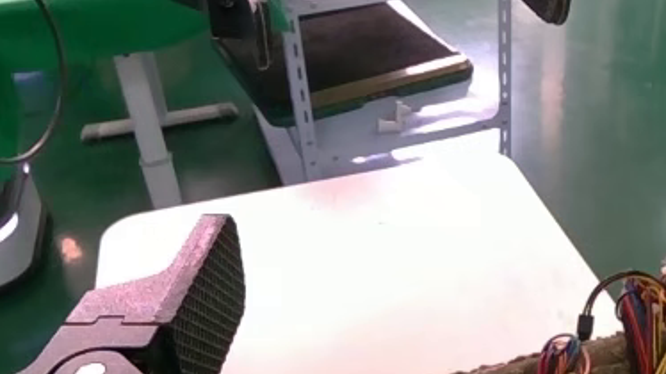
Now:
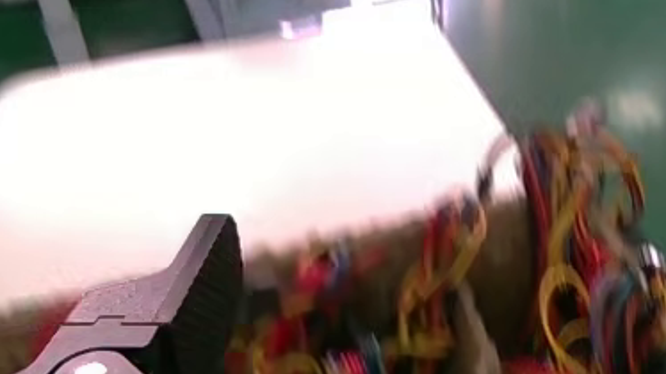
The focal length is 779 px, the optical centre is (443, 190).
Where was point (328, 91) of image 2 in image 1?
[413, 225]
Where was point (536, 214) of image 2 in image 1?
[638, 355]
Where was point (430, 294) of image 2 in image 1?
out of view
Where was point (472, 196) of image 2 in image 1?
[573, 334]
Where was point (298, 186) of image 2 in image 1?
[388, 317]
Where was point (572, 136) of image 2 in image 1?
out of view
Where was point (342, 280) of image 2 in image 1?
out of view
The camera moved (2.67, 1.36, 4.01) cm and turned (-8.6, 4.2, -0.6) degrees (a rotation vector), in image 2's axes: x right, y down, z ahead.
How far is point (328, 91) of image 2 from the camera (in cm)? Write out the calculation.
Match in image 1: (413, 225)
Lens distortion: small
Corrected for the turn = (413, 225) rotated by (8.6, -4.2, 0.6) degrees = (355, 107)
Disparity in x = 355 - 328 = 27 px
Pixels from centre = 355 - 443 = -88 px
Depth = (focal length * move right - pixels from centre * move ahead) / disparity = (779 * 2.67 - (-88) * 4.01) / 27 = (2079.93 - (-352.88)) / 27 = 2432.81 / 27 = 90.1 cm
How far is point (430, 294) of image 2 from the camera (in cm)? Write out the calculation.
Match in image 1: out of view, so can't triangulate
Depth: about 40.3 cm
